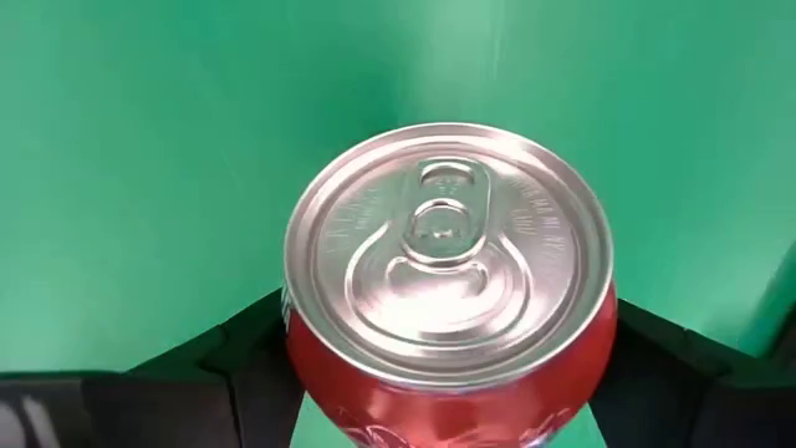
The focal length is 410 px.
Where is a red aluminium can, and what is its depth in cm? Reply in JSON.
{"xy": [450, 310], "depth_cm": 7.0}
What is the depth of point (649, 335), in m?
0.072
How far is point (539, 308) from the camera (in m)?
0.071
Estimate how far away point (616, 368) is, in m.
0.079
